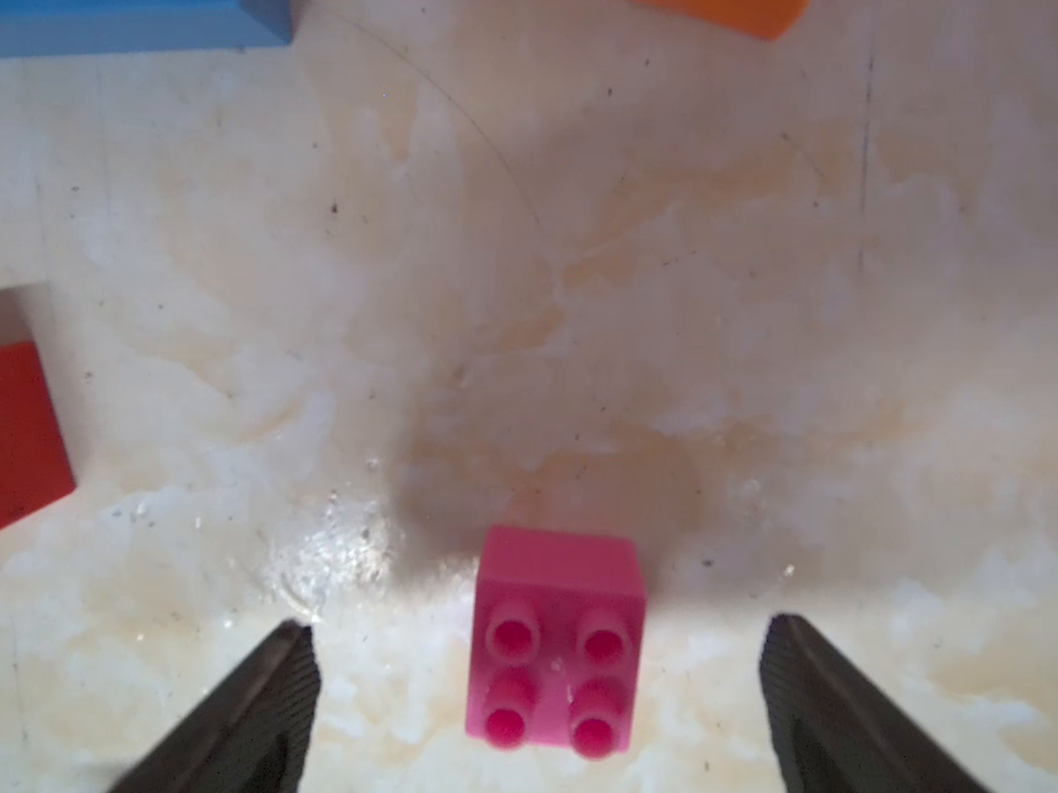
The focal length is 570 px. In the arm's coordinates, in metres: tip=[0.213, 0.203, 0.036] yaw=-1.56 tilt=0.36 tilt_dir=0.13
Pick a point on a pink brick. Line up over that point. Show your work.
Pink brick: at (558, 618)
Going straight down, the gripper lands at: (539, 628)
Error right in the picture ≈ 0.003 m
Error up in the picture ≈ 0.000 m
Picture right, in the arm's axes = (cos(yaw), sin(yaw)) = (cos(-1.56), sin(-1.56)) = (0.011, -1.000)
Picture up, in the arm's axes = (-sin(yaw), cos(yaw)) = (1.000, 0.011)
Move = error right × picture right + error up × picture up = 0.003 × (0.011, -1.000) + 0.000 × (1.000, 0.011) = (0.000, -0.003) m
New position = tip + move = (0.213, 0.203) + (0.000, -0.003) = (0.213, 0.200) m
Length of the move = √(0.000² + (-0.003)²) = 0.003 m
Lined up already (within 0.02 m)? 0.003 < 0.02, so yes
